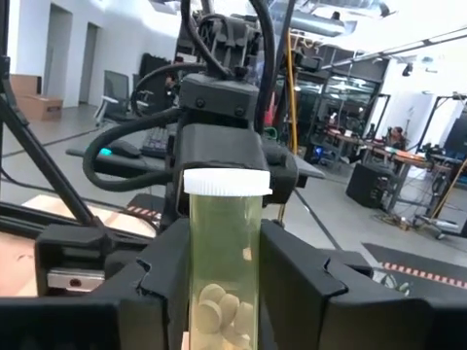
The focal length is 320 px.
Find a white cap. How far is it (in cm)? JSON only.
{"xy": [210, 181], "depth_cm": 8.8}
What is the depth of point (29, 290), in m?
0.43
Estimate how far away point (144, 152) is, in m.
1.00
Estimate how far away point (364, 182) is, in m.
4.49
